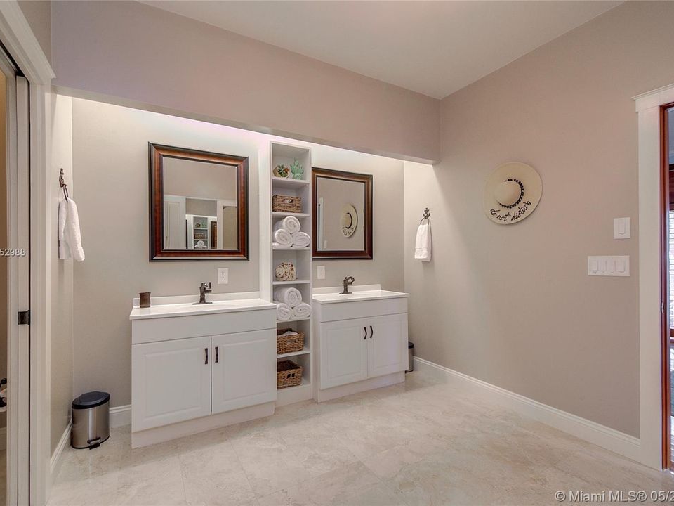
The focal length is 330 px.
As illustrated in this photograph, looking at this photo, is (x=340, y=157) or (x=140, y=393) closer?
(x=140, y=393)

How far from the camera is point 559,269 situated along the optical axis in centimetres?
254

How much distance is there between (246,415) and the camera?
2.61 meters

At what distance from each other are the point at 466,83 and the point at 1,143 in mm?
3413

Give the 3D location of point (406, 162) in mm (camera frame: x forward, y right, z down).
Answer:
(3983, 827, -1076)

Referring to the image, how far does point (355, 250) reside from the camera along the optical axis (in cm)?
369

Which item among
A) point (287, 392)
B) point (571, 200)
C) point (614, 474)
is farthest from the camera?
point (287, 392)

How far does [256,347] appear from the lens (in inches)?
103

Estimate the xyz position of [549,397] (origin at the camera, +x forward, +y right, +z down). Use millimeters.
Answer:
(2586, 1622, 1104)

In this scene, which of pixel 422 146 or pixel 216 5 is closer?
pixel 216 5

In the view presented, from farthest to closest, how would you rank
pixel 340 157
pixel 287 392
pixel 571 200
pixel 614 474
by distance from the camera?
pixel 340 157, pixel 287 392, pixel 571 200, pixel 614 474

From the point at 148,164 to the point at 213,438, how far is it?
7.01ft

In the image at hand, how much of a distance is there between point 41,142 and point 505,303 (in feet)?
11.0

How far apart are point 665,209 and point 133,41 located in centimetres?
343

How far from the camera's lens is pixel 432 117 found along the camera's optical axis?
345 centimetres

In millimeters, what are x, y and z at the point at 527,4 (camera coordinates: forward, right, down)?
(2165, 1221, -1595)

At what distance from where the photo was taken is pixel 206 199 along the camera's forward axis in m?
2.84

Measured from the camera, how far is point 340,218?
11.8ft

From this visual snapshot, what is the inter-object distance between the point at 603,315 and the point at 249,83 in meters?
2.97

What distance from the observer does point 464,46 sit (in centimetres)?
259

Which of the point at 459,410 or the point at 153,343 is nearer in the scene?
the point at 153,343

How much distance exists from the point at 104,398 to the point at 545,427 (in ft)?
10.6

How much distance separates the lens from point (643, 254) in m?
2.09
